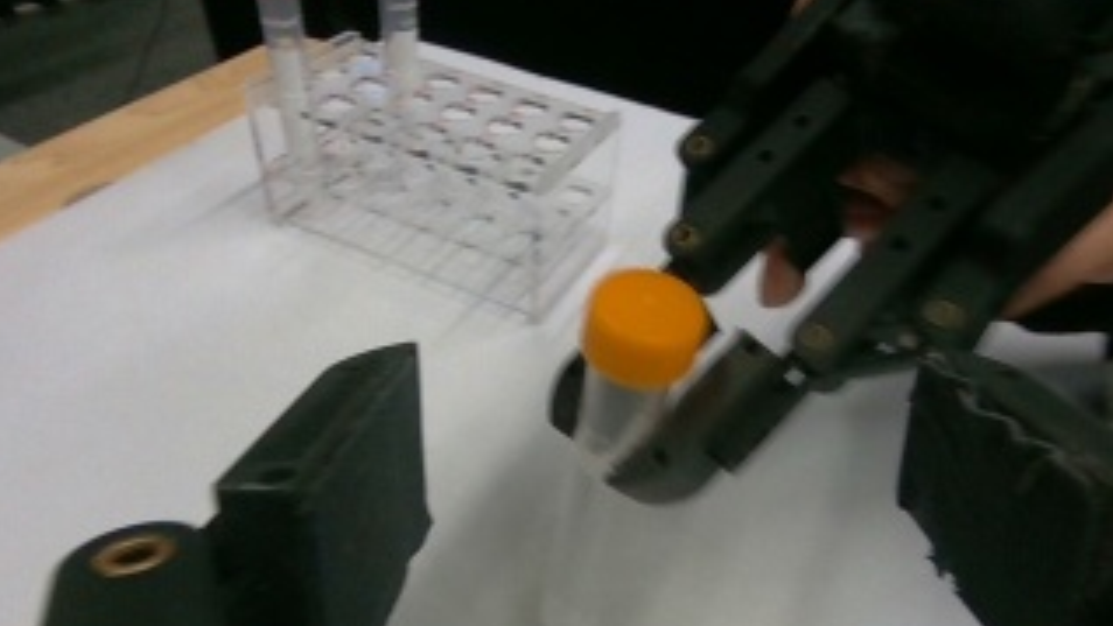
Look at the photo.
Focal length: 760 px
At what distance from the camera does the orange-capped tube seen at (642, 333) appear?
=> About 12.9cm
Jaw opening for the orange-capped tube seen at (642, 333)?
=> About 1.7cm
